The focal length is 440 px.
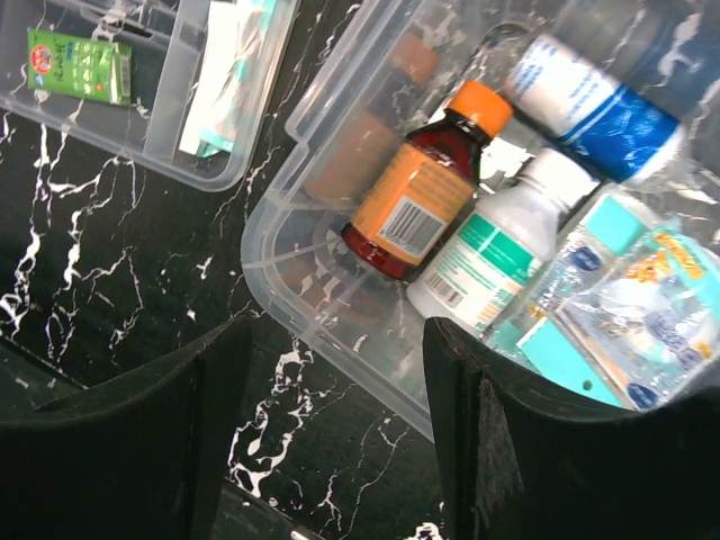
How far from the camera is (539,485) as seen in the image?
61mm

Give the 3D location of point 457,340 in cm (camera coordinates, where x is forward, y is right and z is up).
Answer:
(11.6, 2.5, -1.7)

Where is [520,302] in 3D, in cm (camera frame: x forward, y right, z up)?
(22.2, 8.0, -1.4)

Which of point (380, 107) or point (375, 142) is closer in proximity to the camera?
point (380, 107)

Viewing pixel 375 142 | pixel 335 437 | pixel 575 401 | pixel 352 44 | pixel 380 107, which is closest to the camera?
pixel 575 401

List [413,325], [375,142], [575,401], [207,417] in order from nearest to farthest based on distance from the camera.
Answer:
[575,401] → [207,417] → [375,142] → [413,325]

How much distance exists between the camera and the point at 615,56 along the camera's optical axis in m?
0.222

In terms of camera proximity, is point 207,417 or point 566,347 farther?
point 566,347

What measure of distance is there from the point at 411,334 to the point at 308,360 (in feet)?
0.352

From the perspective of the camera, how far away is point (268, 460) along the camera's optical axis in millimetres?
302

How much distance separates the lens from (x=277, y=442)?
0.298 meters

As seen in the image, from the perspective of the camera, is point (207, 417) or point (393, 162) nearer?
point (207, 417)

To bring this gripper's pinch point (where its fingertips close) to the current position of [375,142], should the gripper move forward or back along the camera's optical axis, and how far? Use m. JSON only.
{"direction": "forward", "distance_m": 0.038}

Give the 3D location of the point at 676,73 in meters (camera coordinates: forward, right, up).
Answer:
(0.217, 0.157, 0.100)

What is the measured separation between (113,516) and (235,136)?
0.225 m

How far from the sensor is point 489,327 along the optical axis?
228 mm

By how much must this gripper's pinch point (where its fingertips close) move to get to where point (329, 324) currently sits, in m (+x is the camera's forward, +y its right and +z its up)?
(0.006, -0.003, -0.001)

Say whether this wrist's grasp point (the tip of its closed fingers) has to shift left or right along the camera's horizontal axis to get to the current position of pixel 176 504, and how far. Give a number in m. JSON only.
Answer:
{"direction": "left", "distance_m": 0.027}

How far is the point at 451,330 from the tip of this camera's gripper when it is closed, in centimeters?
4.1

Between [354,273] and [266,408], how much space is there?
0.438 ft

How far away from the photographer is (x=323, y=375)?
28.4 cm

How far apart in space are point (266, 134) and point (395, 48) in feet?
0.493

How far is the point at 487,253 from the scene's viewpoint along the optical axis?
0.206 metres

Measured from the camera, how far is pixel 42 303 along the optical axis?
12.55 inches

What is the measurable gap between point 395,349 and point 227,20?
212mm

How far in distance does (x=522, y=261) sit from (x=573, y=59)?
0.310 ft

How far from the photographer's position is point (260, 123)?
0.866 ft
